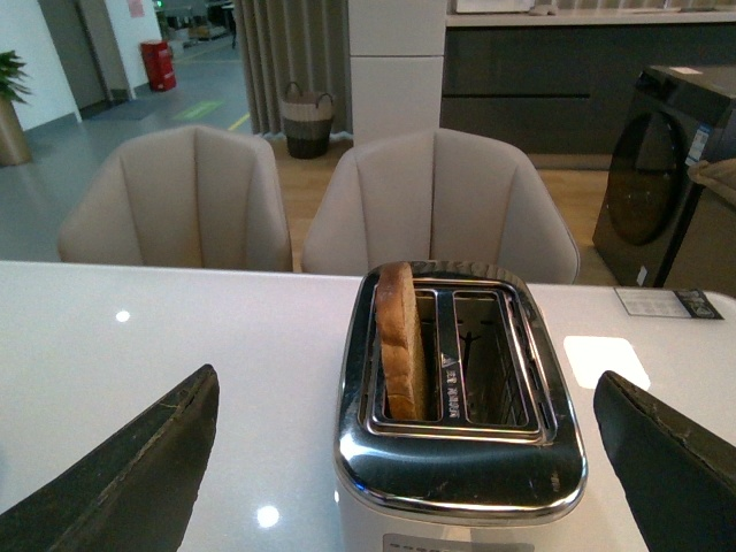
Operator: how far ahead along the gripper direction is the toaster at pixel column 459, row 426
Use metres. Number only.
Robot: 0.122
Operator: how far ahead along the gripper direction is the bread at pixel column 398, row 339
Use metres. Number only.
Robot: 0.167
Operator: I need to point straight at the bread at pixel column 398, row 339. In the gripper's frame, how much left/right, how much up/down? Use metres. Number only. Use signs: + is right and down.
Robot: (0.012, 0.116)
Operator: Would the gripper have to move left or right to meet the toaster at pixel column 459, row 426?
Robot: right
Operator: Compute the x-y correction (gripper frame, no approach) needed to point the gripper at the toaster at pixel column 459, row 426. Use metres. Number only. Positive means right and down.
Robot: (0.048, 0.147)
